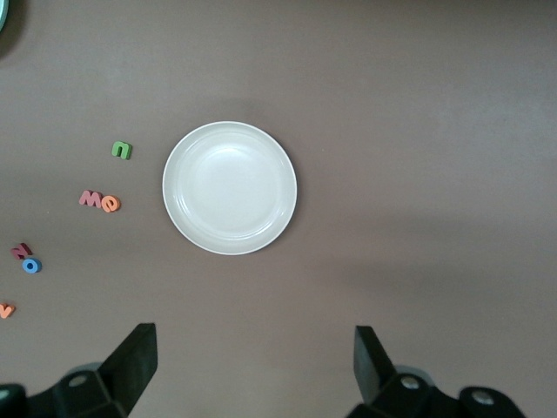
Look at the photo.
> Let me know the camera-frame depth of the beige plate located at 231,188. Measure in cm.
51.5
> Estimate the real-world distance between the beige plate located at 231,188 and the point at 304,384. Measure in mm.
366
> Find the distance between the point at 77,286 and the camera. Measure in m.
0.565
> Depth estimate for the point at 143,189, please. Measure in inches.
20.7
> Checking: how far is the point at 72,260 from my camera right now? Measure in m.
0.555
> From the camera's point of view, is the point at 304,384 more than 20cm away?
Yes
